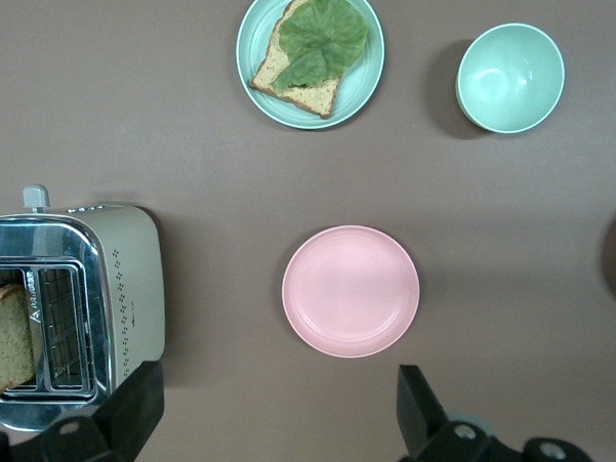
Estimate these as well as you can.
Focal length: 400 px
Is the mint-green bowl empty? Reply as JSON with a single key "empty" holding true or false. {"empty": true}
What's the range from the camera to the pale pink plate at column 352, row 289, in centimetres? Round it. 59 centimeters
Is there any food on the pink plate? No, it's empty
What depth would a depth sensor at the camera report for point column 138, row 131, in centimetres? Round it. 57 centimeters
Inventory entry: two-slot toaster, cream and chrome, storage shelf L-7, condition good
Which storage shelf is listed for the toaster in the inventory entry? L-7
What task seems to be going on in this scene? Someone or something appears to be preparing a sandwich with toasted bread.
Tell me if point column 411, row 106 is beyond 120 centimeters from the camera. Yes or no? no
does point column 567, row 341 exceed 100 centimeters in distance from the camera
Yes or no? no
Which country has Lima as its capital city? Peru
